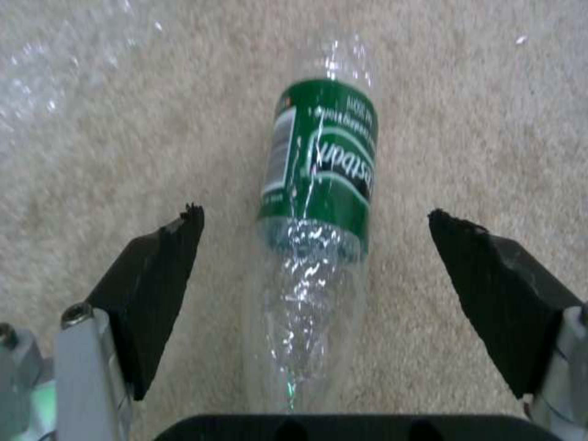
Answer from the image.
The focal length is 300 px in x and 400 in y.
[INFO] the spot at (x=369, y=395) depth estimate: 6.5 inches
[INFO] foreground pick, the spot at (x=150, y=301) vs the spot at (x=307, y=146): the spot at (x=150, y=301)
[INFO] how much farther the spot at (x=60, y=164) is than the spot at (x=345, y=228): 1.9 inches
[INFO] the spot at (x=441, y=376) distance from lens: 6.8 inches
[INFO] distance from camera to the spot at (x=256, y=168): 7.5 inches
